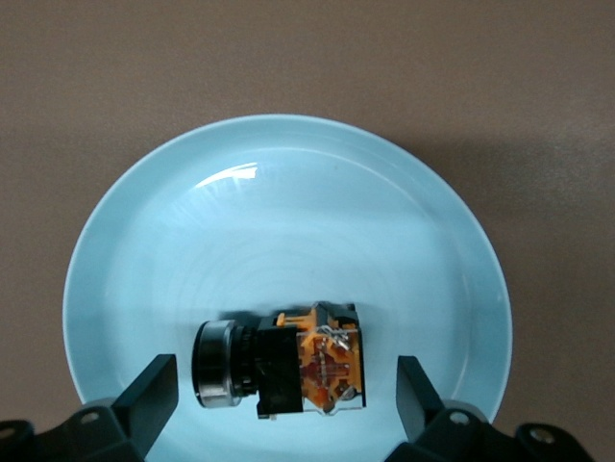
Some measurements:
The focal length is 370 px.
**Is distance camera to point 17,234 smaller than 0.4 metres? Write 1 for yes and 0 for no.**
1

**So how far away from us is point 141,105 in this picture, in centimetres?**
15.9 centimetres

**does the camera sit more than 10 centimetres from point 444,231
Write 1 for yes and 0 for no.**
1

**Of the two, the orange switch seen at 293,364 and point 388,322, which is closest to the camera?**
The orange switch seen at 293,364

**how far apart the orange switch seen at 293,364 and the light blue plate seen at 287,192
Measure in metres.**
0.068 metres

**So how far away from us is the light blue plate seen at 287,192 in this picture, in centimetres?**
15.5 centimetres

